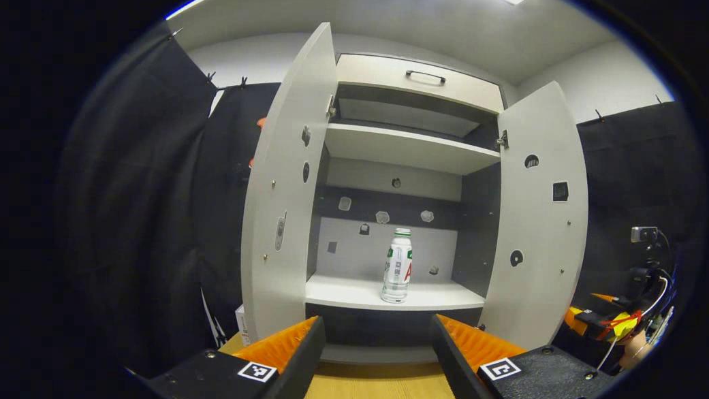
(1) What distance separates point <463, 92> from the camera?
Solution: About 0.529 m.
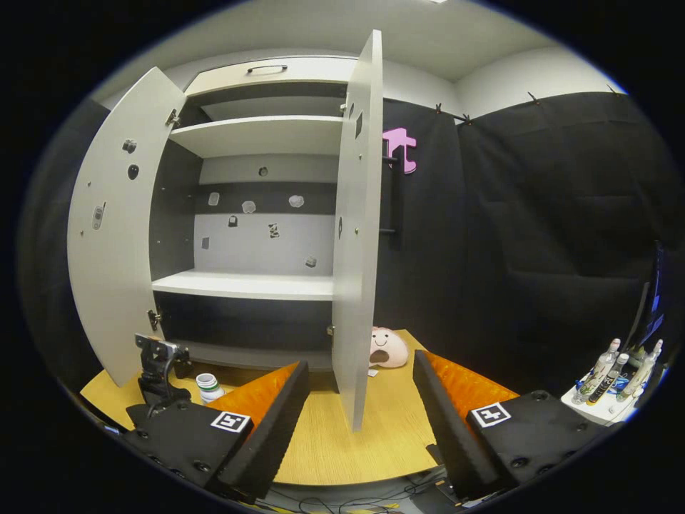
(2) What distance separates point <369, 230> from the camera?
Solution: About 0.237 m.
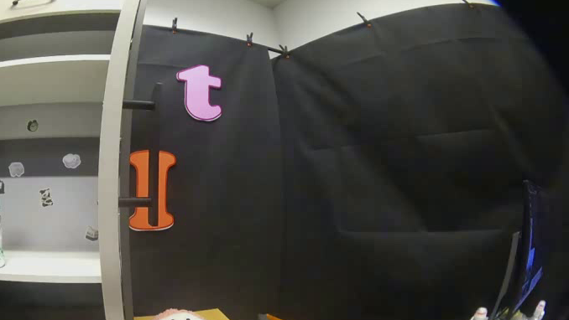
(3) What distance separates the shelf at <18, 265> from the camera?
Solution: About 0.275 m.
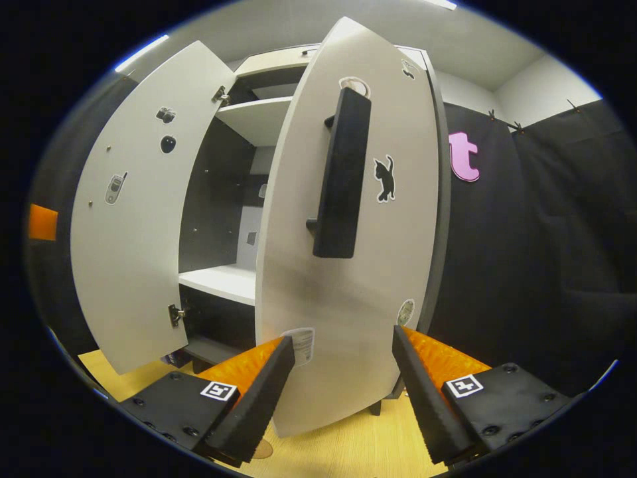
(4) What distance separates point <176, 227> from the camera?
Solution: About 0.378 m.
